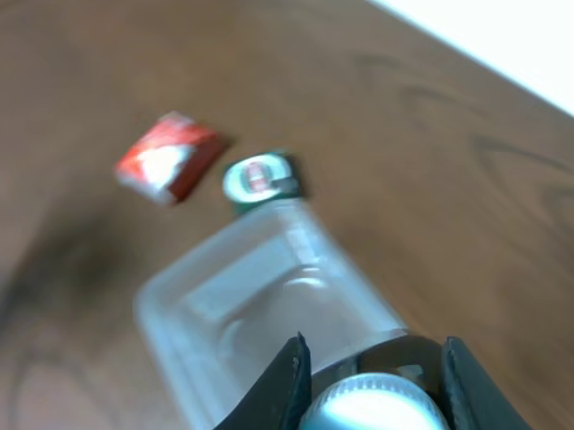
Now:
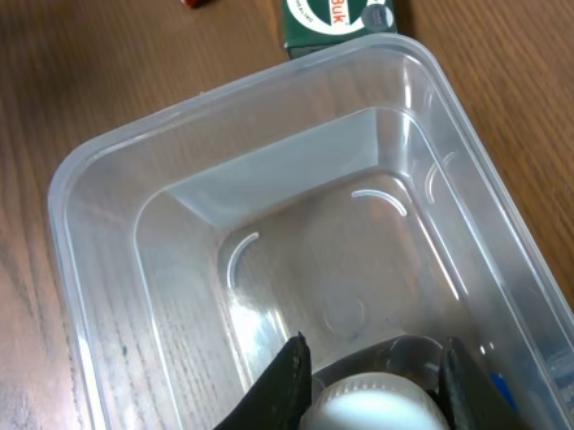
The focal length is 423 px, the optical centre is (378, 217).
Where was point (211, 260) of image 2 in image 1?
[214, 342]
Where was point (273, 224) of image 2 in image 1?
[248, 311]
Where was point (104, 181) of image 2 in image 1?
[162, 296]
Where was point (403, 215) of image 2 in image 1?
[323, 288]
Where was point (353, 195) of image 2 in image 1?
[287, 284]
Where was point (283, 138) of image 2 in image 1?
[241, 258]
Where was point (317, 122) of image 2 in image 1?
[256, 246]
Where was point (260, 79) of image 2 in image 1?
[225, 233]
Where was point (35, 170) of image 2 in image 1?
[94, 324]
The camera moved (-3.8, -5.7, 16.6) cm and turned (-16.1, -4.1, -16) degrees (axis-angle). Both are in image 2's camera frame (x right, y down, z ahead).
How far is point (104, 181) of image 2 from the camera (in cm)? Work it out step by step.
In image 1: (162, 296)
Lens distortion: small
Corrected for the turn = (162, 296) rotated by (16.1, 4.1, 16) degrees = (201, 120)
Disparity in x = 201 - 104 = 97 px
Pixels from centre = 201 - 378 = -177 px
Depth = (focal length × move right - pixels from centre × move ahead) / disparity = (423 × (-3.8) - (-177) × 16.6) / 97 = (-1607.4 - (-2938.2)) / 97 = 1330.8 / 97 = 13.7 cm
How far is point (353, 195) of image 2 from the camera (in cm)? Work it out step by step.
In image 1: (287, 284)
Lens distortion: small
Corrected for the turn = (287, 284) rotated by (16.1, 4.1, 16) degrees = (320, 142)
Disparity in y = 142 - 195 = -53 px
Pixels from centre = 142 - 217 = -75 px
Depth = (focal length × move down - pixels from centre × move ahead) / disparity = (423 × (-5.7) - (-75) × 16.6) / (-53) = (-2411.1 - (-1245)) / (-53) = -1166.1 / (-53) = 22.0 cm
